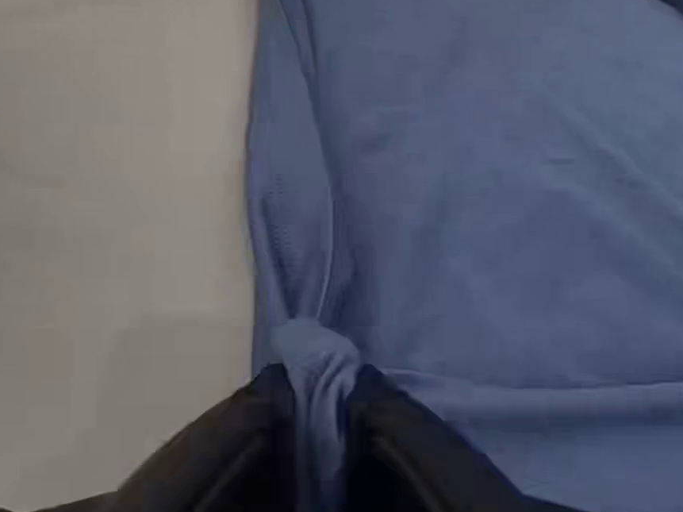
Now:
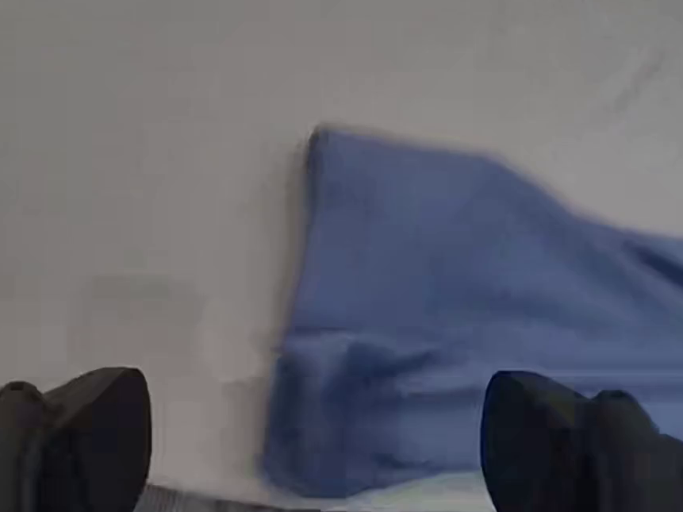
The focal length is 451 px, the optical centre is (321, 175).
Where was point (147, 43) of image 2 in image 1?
[7, 142]
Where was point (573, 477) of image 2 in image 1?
on the gripper
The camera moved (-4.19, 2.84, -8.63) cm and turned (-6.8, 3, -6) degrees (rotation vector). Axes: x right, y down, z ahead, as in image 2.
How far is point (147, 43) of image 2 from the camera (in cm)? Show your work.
Match in image 1: (7, 142)
Lens distortion: too large to triangulate
Depth by eye ~ 24.2 cm
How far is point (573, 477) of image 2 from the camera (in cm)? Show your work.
Match in image 1: it moves with the camera, so can't triangulate
Depth by eye ~ 5.8 cm
